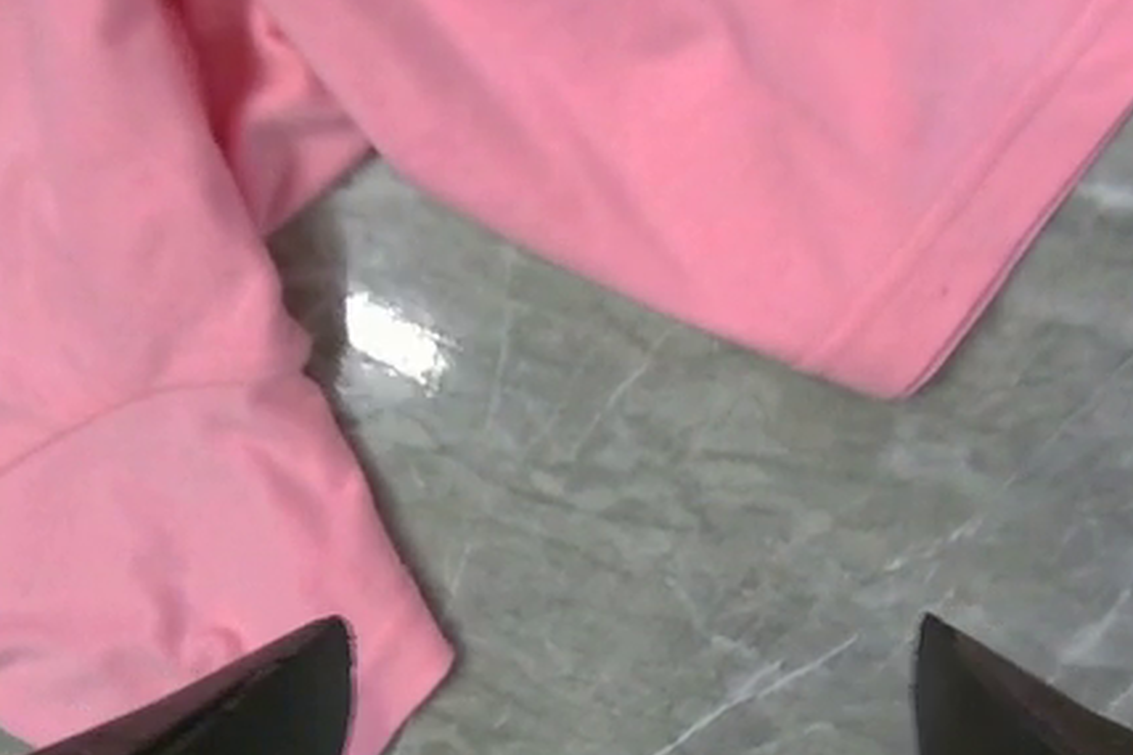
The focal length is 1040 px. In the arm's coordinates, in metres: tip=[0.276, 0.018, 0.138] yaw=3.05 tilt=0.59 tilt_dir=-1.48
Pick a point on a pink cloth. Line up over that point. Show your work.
Pink cloth: at (792, 115)
Spot straight below the gripper: (709, 446)
Offset right in the image ~ 0.020 m
Offset up in the image ~ 0.082 m
Image right, in the arm's axes = (cos(yaw), sin(yaw)) = (cos(3.05), sin(3.05)) = (-0.996, 0.091)
Image up, in the arm's axes = (-sin(yaw), cos(yaw)) = (-0.091, -0.996)
Move = offset right * image right + offset up * image up = 0.020 * (-0.996, 0.091) + 0.082 * (-0.091, -0.996) = (-0.027, -0.080) m
Goal = tip + move = (0.276, 0.018) + (-0.027, -0.080) = (0.249, -0.062) m
Length of the move = sqrt((-0.027)**2 + (-0.080)**2) = 0.084 m
Already lined up (within 0.02 m)? 0.084 >= 0.02, so no
